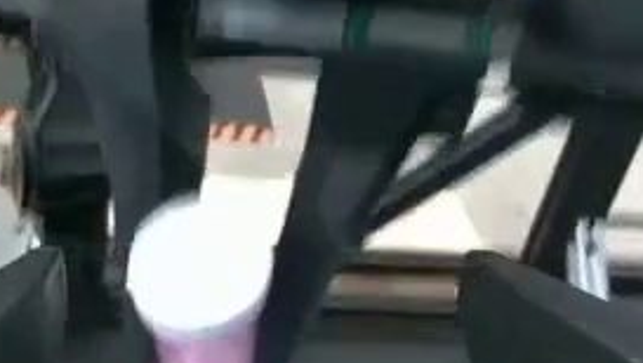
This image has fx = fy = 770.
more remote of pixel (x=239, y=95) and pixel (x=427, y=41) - pixel (x=239, y=95)
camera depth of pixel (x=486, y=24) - 6.4 in
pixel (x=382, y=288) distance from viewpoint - 24.4 in
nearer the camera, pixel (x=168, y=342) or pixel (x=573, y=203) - pixel (x=168, y=342)
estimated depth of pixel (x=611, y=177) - 22.0 in
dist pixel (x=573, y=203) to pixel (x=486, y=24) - 17.1 in
